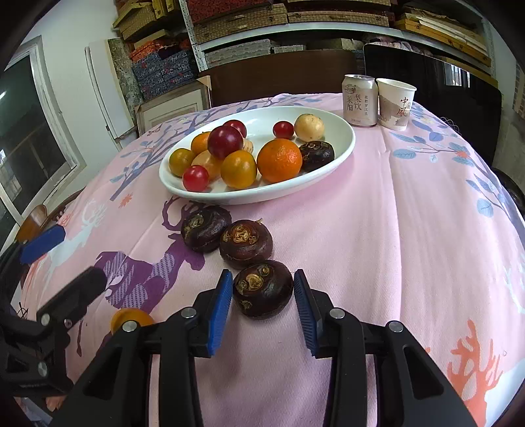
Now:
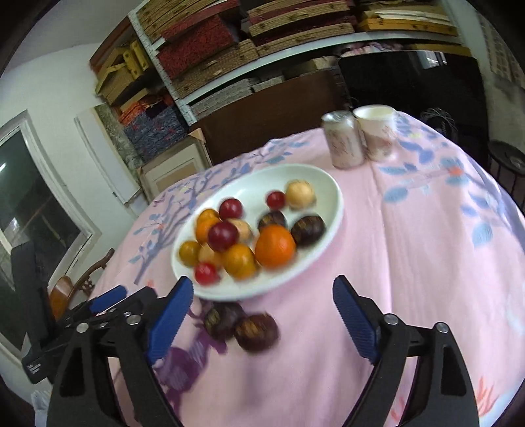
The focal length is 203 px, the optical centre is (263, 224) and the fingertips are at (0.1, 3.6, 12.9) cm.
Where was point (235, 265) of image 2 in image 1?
[234, 169]
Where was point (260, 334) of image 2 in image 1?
[252, 240]
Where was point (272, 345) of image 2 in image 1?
[265, 257]
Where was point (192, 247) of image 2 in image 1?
[186, 155]
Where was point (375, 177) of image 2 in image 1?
[385, 138]
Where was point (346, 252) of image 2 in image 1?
[355, 182]
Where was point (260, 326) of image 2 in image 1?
[252, 232]
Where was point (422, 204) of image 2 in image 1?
[429, 167]
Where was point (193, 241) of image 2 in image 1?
[188, 150]
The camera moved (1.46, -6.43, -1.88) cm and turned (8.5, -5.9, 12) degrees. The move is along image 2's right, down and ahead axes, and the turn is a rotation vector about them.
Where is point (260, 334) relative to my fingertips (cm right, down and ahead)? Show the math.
Same point in image 1: (252, 240)
Lens distortion: too large to triangulate
Depth ≈ 16.0 cm
Right of the camera ≈ -0.3 cm
Down from the camera ≈ 9.7 cm
Offset = (right, down, depth) - fingertips = (-0.3, 9.7, 16.0) - (0.1, 3.6, 12.9) = (-0.4, 6.1, 3.1) cm
Between the fingers? no
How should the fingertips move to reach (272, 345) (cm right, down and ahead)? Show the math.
Same point in image 1: (265, 257)
Lens distortion: too large to triangulate
Depth ≈ 15.5 cm
Right of the camera ≈ 0.8 cm
Down from the camera ≈ 10.7 cm
Offset = (right, down, depth) - fingertips = (0.8, 10.7, 15.5) - (0.1, 3.6, 12.9) = (0.7, 7.1, 2.6) cm
Between the fingers? no
